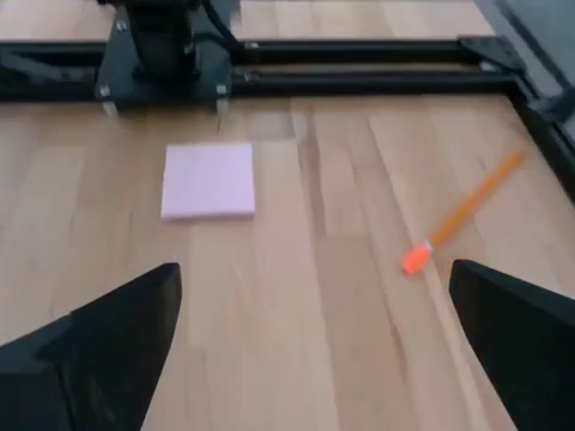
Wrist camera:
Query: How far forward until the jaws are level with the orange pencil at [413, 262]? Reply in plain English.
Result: The axial distance from the jaws to the orange pencil is 16.9 centimeters.
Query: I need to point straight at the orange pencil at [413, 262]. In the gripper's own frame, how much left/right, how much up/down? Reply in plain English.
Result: Aligning the claw with the orange pencil at [413, 262] in the tool frame takes 8.8 centimeters to the right and 8.2 centimeters down.
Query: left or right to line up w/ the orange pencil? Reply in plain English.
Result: From the hand's current position, the orange pencil is to the right.
